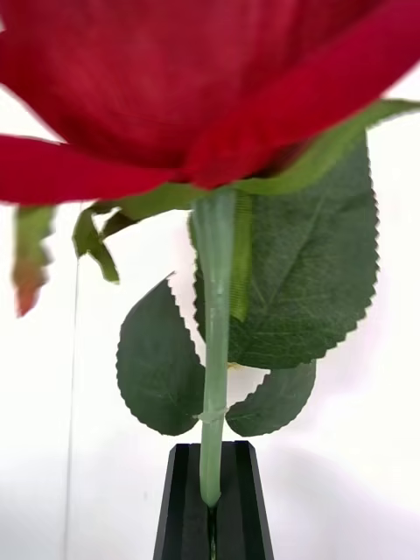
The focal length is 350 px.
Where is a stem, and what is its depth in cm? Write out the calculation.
Position in the image: (213, 220)
Opposite edges: (202, 497), (214, 192)
Apparent size = √((214 − 202)² + (497 − 192)²) = 305 px
Real size ≈ 7.1 cm
Distance = focal length × real size ÷ apparent size = 350 × 7.1 ÷ 305 = 8.1 cm
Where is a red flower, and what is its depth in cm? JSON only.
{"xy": [124, 96], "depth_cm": 7.8}
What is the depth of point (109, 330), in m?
0.17
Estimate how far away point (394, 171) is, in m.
0.14
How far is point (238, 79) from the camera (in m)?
0.08
